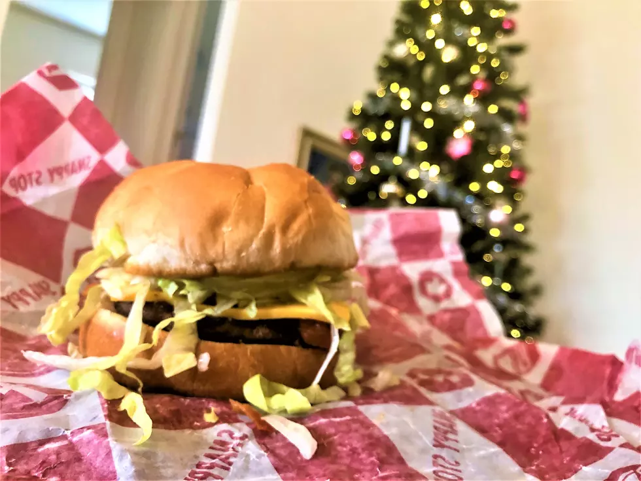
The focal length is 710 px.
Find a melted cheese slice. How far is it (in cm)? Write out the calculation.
Position in the image: (262, 310)
Edge pixels: (111, 298), (348, 316)
Apparent span = √((348 - 111)² + (316 - 298)²) = 238 px
Real span ≈ 9.7 cm
Depth = focal length × real span / apparent span = 710 × 9.7 / 238 = 28.9 cm
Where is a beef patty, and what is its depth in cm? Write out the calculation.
Position in the image: (241, 328)
Edge pixels: (114, 309), (329, 338)
Apparent span = √((329 - 114)² + (338 - 309)²) = 217 px
Real span ≈ 8.8 cm
Depth = focal length × real span / apparent span = 710 × 8.8 / 217 = 28.8 cm
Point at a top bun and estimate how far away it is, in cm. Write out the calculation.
Position in the image: (226, 221)
Edge pixels: (97, 215), (350, 227)
Apparent span = √((350 - 97)² + (227 - 215)²) = 253 px
Real span ≈ 10.1 cm
Depth = focal length × real span / apparent span = 710 × 10.1 / 253 = 28.3 cm
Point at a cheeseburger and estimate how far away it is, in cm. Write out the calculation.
Position in the image: (214, 288)
Edge pixels: (46, 312), (355, 278)
Apparent span = √((355 - 46)² + (312 - 278)²) = 311 px
Real span ≈ 12.5 cm
Depth = focal length × real span / apparent span = 710 × 12.5 / 311 = 28.5 cm
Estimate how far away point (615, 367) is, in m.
0.364
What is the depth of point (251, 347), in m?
0.283
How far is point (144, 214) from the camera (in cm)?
28.4
